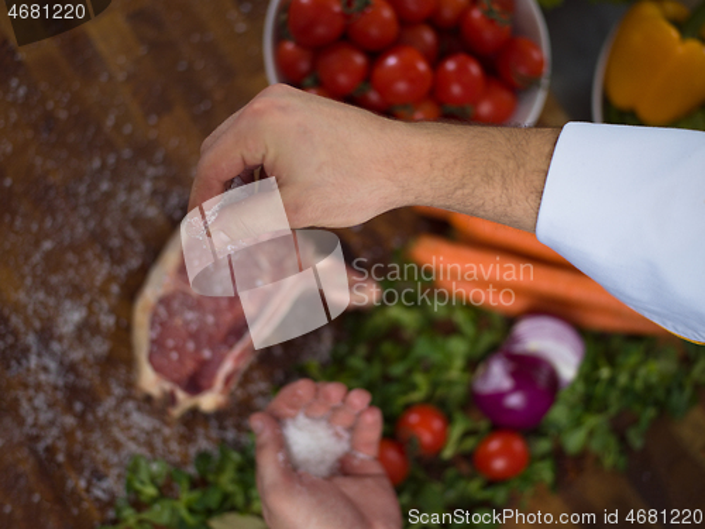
Q: Please tell me whether the surface at <475, 364> or the red tomato located at <402, 75> is farther from the camera.
A: surface at <475, 364>
Q: How far do you reckon the red tomato located at <402, 75> is from the raw steak located at <198, 335>? I need it in cm. Digits only.
A: 21.0
Q: Say the depth of the raw steak. I need it in cm. Digits only.
A: 51.5
Q: Work out how far the surface at <279, 409> is from the camera's viewpoint. I need it in cm. Digits only.
A: 50.9
